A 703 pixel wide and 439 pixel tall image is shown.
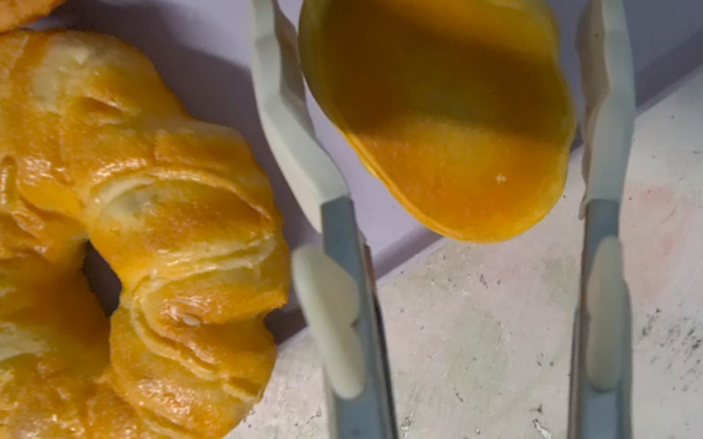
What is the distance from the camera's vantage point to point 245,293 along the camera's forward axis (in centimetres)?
19.2

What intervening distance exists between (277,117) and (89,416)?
138 mm

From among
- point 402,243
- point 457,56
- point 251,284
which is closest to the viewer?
point 457,56

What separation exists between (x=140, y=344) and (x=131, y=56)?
0.281ft

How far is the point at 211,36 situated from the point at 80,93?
0.048 m

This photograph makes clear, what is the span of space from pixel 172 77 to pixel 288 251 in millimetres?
73

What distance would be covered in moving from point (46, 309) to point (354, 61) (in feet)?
0.439

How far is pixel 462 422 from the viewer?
0.226 m

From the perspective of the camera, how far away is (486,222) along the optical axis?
159 millimetres

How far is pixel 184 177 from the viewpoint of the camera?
7.47 inches

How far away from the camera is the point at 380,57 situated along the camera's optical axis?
153 mm

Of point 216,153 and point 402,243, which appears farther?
point 402,243

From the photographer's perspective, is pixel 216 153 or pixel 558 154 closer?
pixel 558 154

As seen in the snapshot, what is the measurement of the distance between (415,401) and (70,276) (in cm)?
13.3

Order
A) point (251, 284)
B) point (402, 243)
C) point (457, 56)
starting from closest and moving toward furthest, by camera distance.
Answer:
point (457, 56), point (251, 284), point (402, 243)

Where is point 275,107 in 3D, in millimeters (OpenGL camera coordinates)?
(-12, 19, -111)

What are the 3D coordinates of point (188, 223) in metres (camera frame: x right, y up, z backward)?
(-0.047, -0.002, -0.187)

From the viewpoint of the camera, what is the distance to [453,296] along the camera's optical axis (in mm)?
220

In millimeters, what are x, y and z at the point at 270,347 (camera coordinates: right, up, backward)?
(-26, -43, -204)

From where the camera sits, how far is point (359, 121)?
158 millimetres

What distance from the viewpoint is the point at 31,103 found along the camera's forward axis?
0.642 feet

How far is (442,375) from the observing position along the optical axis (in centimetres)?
22.5

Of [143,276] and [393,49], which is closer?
[393,49]
